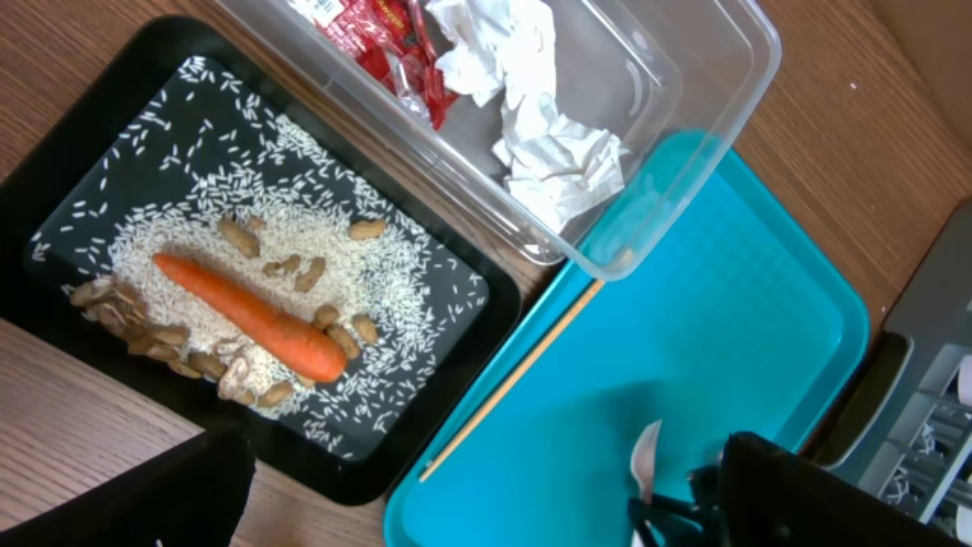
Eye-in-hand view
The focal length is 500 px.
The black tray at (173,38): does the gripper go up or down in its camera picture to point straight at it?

up

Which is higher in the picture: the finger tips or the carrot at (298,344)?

the carrot at (298,344)

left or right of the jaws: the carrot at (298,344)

left

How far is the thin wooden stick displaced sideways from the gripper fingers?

right by 3 cm

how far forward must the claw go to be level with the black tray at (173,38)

24 cm

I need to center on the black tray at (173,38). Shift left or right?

left

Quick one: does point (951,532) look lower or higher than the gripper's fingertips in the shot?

lower

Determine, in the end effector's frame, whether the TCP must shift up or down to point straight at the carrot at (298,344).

down

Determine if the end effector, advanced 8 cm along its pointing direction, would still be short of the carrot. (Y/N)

Y

